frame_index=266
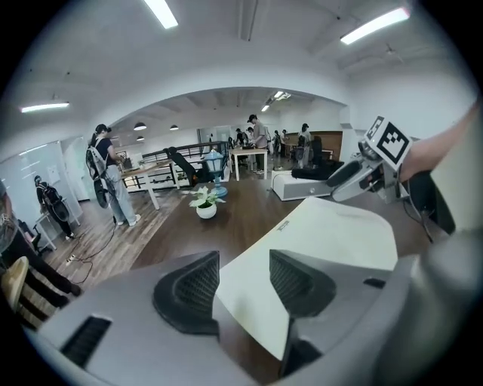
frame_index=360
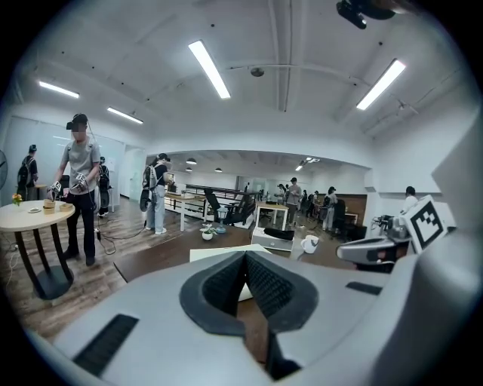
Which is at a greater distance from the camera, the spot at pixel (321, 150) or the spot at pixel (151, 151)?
The farther one is the spot at pixel (151, 151).
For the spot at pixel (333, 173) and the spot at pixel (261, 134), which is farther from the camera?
It would be the spot at pixel (333, 173).
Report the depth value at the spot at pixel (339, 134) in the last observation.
Roughly 2.30 meters.
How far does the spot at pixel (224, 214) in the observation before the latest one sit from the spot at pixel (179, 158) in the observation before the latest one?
Around 1.93 meters, point to point.
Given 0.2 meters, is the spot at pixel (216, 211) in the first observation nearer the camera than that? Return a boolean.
False
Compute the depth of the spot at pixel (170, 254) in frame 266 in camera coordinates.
That's 0.22 meters.
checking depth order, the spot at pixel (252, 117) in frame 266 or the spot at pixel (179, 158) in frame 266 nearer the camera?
The spot at pixel (179, 158) in frame 266 is closer.
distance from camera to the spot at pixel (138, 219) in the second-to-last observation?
Maybe 1.52 meters.
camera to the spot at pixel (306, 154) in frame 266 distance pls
About 3.34 meters from the camera.
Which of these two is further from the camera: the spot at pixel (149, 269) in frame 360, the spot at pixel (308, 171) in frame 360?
the spot at pixel (308, 171) in frame 360
